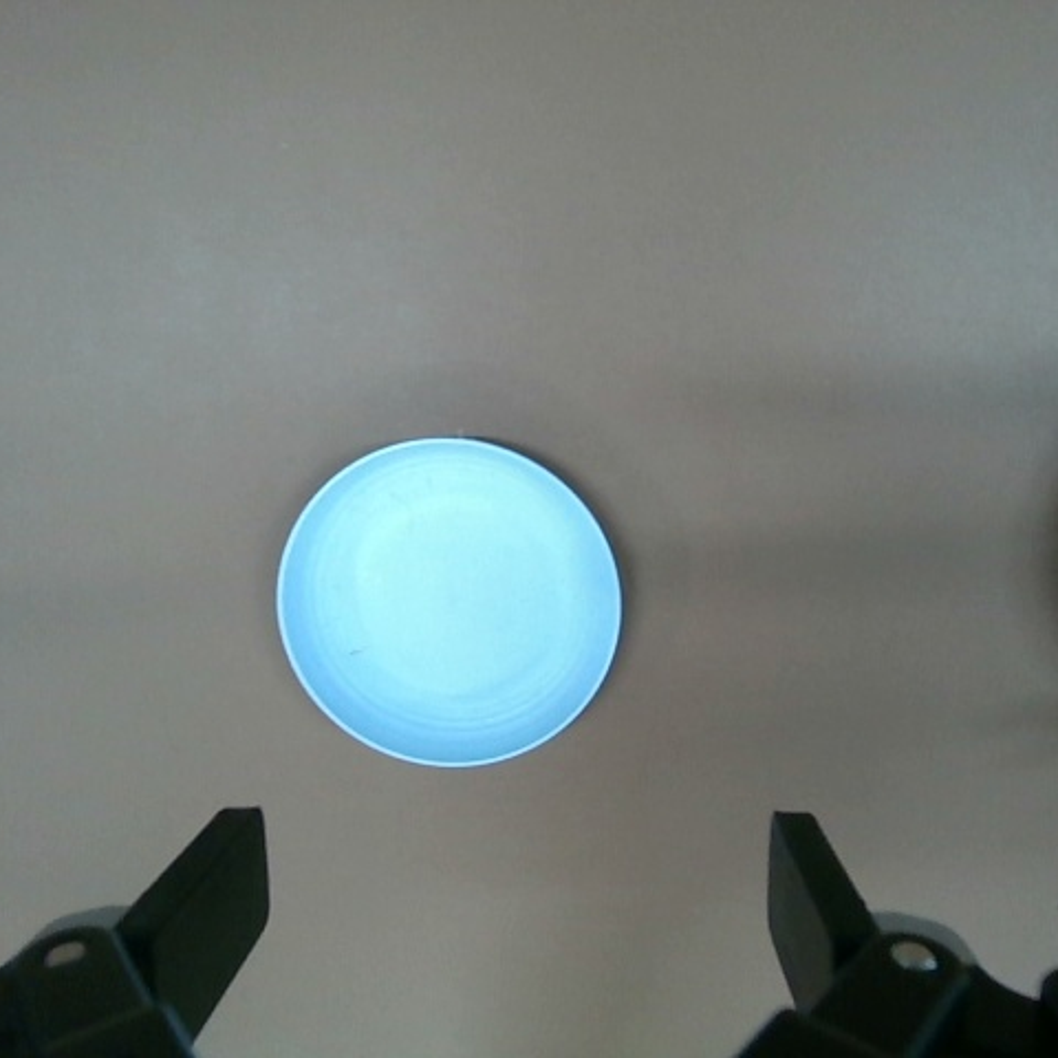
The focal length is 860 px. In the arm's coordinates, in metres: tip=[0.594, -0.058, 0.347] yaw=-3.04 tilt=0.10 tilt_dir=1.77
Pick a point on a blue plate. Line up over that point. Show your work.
Blue plate: pixel (448, 600)
Going straight down, the gripper lands at: (548, 536)
Error right in the image ~ -0.061 m
Error up in the image ~ -0.040 m
Image right, in the arm's axes = (cos(yaw), sin(yaw)) = (cos(-3.04), sin(-3.04)) = (-0.995, -0.101)
Image up, in the arm's axes = (-sin(yaw), cos(yaw)) = (0.101, -0.995)
Move = error right * image right + error up * image up = -0.061 * (-0.995, -0.101) + (-0.040) * (0.101, -0.995) = (0.057, 0.046) m
Goal = tip + move = (0.594, -0.058) + (0.057, 0.046) = (0.651, -0.012) m
Distance to move = sqrt(0.057**2 + 0.046**2) = 0.073 m
Lined up before the move (within 0.02 m)? 0.073 >= 0.02, so no
